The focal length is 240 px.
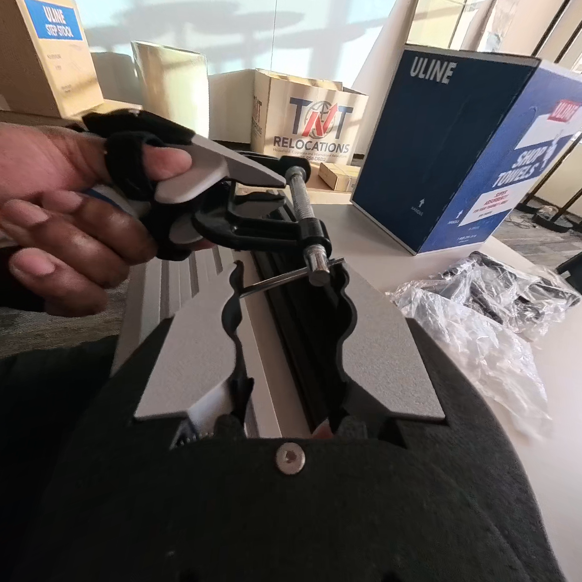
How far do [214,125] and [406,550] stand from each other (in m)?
3.480

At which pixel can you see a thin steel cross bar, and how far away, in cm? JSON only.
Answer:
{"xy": [277, 282], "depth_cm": 14.5}

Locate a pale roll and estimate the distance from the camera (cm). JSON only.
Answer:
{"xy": [170, 88], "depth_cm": 198.2}

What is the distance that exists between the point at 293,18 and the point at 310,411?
3.504 meters

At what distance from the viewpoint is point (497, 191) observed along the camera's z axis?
0.409 metres

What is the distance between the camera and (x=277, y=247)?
0.138m

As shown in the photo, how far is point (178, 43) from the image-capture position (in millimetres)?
2256

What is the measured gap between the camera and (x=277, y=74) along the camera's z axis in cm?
244.1

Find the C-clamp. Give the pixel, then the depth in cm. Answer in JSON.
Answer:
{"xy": [261, 230], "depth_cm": 14.3}

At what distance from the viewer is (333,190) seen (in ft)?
7.416

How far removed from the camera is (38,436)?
19.5cm

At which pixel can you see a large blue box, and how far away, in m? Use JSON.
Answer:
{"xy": [456, 151], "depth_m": 0.353}

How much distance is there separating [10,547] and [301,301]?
0.276 meters

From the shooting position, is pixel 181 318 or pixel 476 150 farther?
pixel 476 150

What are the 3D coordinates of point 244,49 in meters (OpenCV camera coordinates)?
(-0.457, -2.388, 2.415)

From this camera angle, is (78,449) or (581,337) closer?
(78,449)

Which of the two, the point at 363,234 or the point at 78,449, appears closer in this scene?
the point at 78,449

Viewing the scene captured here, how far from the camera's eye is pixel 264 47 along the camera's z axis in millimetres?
2450

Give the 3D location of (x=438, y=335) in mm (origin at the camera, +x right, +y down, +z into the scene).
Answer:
(155, 47, 258)

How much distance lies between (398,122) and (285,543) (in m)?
0.545

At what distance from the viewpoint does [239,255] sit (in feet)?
1.165
